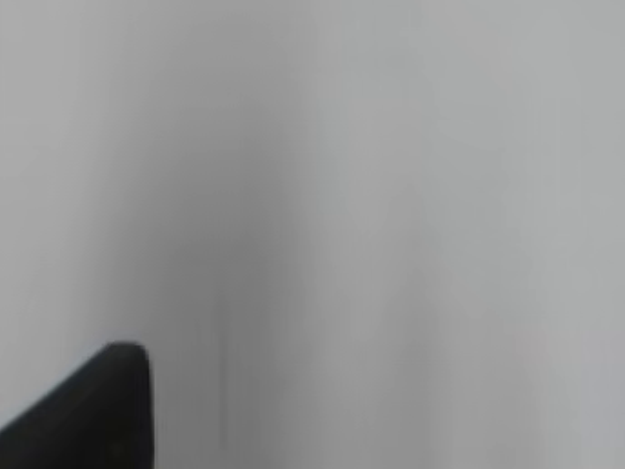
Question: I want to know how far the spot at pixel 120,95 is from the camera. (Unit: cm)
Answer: about 36.5 cm

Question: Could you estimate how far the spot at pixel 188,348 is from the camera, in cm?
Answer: about 33.4 cm

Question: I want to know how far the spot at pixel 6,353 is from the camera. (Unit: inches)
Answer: about 13.4 in

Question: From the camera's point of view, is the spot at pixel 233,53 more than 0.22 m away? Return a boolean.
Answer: true

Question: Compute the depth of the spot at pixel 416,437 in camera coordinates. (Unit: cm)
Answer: about 31.5 cm

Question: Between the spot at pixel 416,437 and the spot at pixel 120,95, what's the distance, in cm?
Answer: about 17.7 cm

